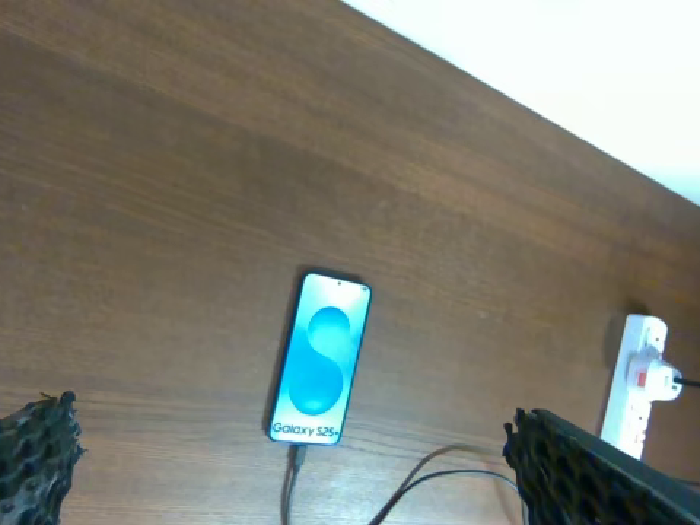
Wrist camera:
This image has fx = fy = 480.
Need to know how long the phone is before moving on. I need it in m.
0.156 meters
